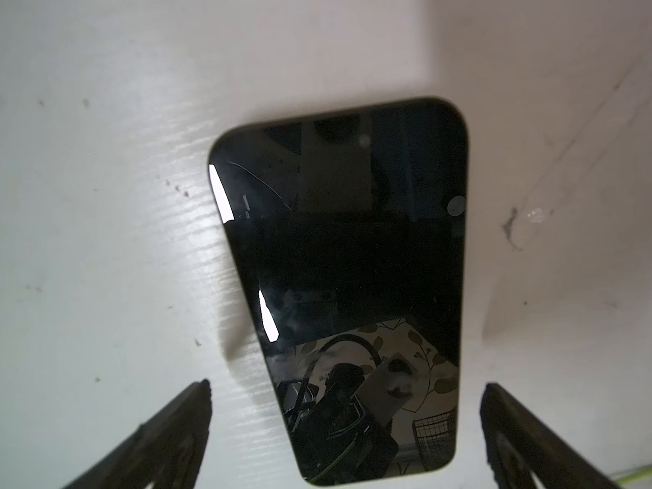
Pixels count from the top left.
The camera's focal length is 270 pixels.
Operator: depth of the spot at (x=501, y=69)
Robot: 2.9 in
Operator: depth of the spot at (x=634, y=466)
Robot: 5.3 in
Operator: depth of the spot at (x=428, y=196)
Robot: 3.1 in
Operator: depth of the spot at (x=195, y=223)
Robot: 3.5 in
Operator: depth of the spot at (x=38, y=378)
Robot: 4.4 in
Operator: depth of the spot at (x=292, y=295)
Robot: 3.6 in
